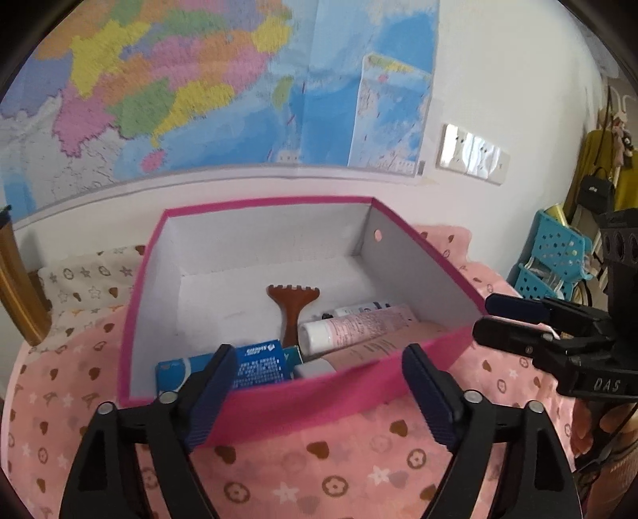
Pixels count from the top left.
Prompt: From this vantage point, how far off is the point at (273, 488)?
Response: 0.142 metres

Prompt: Distance between the point at (273, 488) and the point at (418, 171) please
Response: 0.473 metres

Prompt: So which is further, the point at (410, 90) or the point at (246, 88)?
Response: the point at (410, 90)

